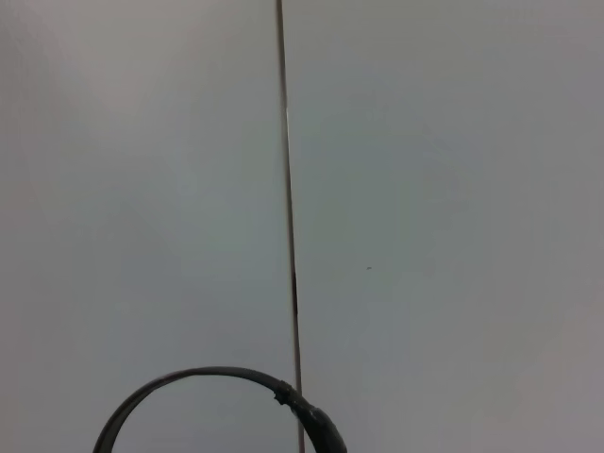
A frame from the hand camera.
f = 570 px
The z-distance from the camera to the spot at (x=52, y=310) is 24 in.
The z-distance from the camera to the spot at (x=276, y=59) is 24 in.
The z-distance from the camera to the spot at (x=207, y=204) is 23 in.
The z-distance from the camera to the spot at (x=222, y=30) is 24 in.
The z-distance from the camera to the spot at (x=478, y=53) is 22 in.
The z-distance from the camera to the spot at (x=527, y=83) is 22 in.
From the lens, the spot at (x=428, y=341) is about 21 in away.
